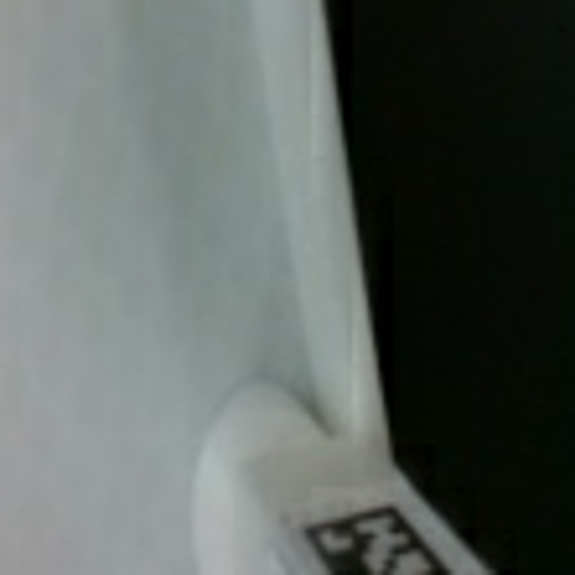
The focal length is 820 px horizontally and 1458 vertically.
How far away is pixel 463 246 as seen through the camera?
0.233m

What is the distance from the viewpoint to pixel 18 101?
0.578ft

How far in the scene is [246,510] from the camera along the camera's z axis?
0.188 metres

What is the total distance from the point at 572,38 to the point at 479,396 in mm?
64

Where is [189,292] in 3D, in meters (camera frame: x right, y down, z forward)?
(-0.024, 0.001, 0.198)

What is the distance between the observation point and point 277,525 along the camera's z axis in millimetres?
177

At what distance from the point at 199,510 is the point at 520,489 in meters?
0.102

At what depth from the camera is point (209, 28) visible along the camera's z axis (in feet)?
0.632

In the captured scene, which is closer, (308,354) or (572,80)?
(308,354)

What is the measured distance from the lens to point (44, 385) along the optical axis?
186 millimetres

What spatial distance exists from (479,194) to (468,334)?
0.074 ft

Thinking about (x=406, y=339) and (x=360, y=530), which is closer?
(x=360, y=530)

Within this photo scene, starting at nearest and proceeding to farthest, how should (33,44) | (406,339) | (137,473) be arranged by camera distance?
(33,44)
(137,473)
(406,339)

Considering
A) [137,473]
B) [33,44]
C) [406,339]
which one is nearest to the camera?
[33,44]

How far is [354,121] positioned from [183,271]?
0.051m

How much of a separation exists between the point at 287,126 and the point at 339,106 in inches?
0.63

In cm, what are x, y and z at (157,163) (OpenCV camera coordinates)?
(-3.1, -1.7, 19.1)

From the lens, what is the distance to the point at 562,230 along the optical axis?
0.247 meters

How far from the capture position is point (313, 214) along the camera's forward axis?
20.7 centimetres

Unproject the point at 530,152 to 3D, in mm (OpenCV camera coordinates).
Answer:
(70, -22, 239)

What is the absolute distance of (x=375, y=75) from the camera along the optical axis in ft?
0.705

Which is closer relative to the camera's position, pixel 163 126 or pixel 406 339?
pixel 163 126
